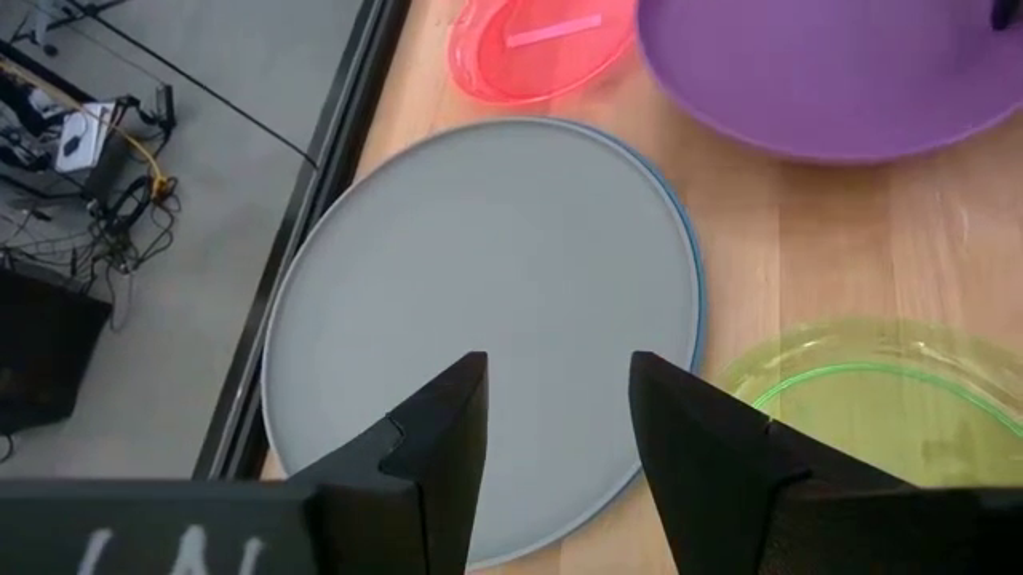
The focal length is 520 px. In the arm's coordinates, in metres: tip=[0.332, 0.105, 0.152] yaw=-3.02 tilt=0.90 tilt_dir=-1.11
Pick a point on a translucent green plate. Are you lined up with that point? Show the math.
Translucent green plate: at (900, 390)
Where the gripper would land if lowered vertically: (667, 477)
Offset right in the image ≈ 0.099 m
Offset up in the image ≈ 0.029 m
Image right, in the arm's axes = (cos(yaw), sin(yaw)) = (cos(-3.02), sin(-3.02)) = (-0.993, -0.121)
Image up, in the arm's axes = (-sin(yaw), cos(yaw)) = (0.121, -0.993)
Move = offset right × image right + offset up × image up = 0.099 × (-0.993, -0.121) + 0.029 × (0.121, -0.993) = (-0.095, -0.041) m
Target = tip + move = (0.332, 0.105) + (-0.095, -0.041) = (0.237, 0.064) m
Distance to move = √((-0.095)² + (-0.041)²) = 0.103 m
Lined up (within 0.02 m)? 0.103 ≥ 0.02, so no
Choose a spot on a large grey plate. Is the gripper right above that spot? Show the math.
Large grey plate: at (505, 248)
Where the gripper would land if lowered vertically: (667, 477)
Offset right in the image ≈ -0.076 m
Offset up in the image ≈ 0.134 m
Image right, in the arm's axes = (cos(yaw), sin(yaw)) = (cos(-3.02), sin(-3.02)) = (-0.993, -0.121)
Image up, in the arm's axes = (-sin(yaw), cos(yaw)) = (0.121, -0.993)
Move = offset right × image right + offset up × image up = -0.076 × (-0.993, -0.121) + 0.134 × (0.121, -0.993) = (0.092, -0.124) m
Target = tip + move = (0.332, 0.105) + (0.092, -0.124) = (0.424, -0.019) m
Distance to move = √(0.092² + (-0.124)²) = 0.154 m
Lined up (within 0.02 m)? 0.154 ≥ 0.02, so no
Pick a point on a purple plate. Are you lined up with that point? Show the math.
Purple plate: at (836, 80)
Where the gripper would land if lowered vertically: (667, 477)
Offset right in the image ≈ 0.117 m
Offset up in the image ≈ 0.197 m
Image right, in the arm's axes = (cos(yaw), sin(yaw)) = (cos(-3.02), sin(-3.02)) = (-0.993, -0.121)
Image up, in the arm's axes = (-sin(yaw), cos(yaw)) = (0.121, -0.993)
Move = offset right × image right + offset up × image up = 0.117 × (-0.993, -0.121) + 0.197 × (0.121, -0.993) = (-0.092, -0.210) m
Target = tip + move = (0.332, 0.105) + (-0.092, -0.210) = (0.240, -0.105) m
Distance to move = √((-0.092)² + (-0.210)²) = 0.229 m
Lined up (within 0.02 m)? 0.229 ≥ 0.02, so no
